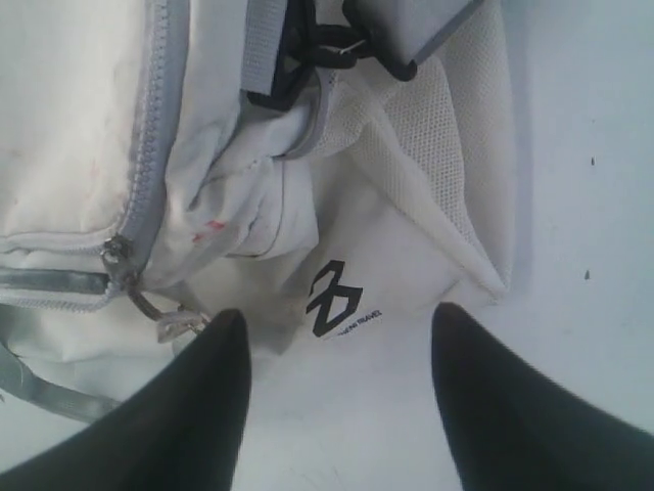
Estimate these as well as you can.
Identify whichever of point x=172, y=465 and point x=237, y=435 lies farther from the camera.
point x=237, y=435
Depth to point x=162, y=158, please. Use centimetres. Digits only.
18.8
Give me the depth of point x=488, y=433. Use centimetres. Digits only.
8.2
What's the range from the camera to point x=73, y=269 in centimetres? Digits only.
23.3
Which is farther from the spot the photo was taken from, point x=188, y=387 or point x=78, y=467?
point x=188, y=387
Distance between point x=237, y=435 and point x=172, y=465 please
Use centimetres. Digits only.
4.1
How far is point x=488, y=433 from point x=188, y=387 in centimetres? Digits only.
5.0
